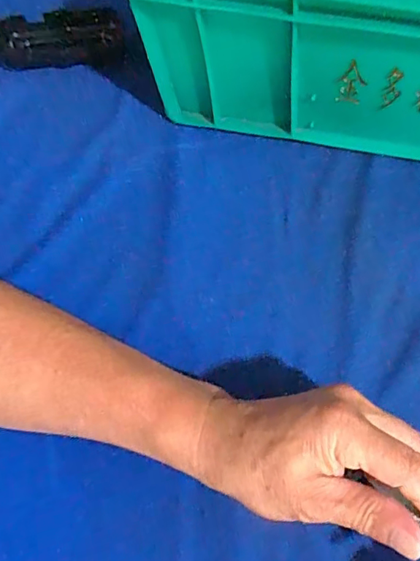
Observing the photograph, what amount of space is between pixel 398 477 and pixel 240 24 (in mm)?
306

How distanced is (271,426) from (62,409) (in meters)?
0.124

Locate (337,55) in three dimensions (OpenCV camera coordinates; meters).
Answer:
(0.095, -0.163, 0.345)

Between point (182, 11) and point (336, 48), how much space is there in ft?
0.356

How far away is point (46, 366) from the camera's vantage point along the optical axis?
304 mm

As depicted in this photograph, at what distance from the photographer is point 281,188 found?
0.428m

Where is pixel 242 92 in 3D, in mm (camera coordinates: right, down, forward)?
(31, -155, 407)

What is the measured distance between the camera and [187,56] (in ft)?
1.273

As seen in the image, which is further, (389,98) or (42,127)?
(42,127)

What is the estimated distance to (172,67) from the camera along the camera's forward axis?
1.316 feet

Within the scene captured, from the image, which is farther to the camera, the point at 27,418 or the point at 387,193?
the point at 387,193

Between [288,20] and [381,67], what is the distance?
0.075m

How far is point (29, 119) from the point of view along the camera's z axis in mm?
476

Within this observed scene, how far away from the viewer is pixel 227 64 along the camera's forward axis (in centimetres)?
38.5

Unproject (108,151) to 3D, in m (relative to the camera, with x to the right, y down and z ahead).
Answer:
(-0.083, -0.114, 0.462)

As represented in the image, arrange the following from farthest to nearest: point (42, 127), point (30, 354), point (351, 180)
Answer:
1. point (42, 127)
2. point (351, 180)
3. point (30, 354)

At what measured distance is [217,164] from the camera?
17.47 inches

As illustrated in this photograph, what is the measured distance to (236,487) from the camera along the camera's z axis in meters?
0.261

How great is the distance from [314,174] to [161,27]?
163 mm

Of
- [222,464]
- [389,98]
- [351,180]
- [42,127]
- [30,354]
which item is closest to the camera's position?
[222,464]

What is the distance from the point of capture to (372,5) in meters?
0.299

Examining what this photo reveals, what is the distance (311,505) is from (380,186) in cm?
27.2
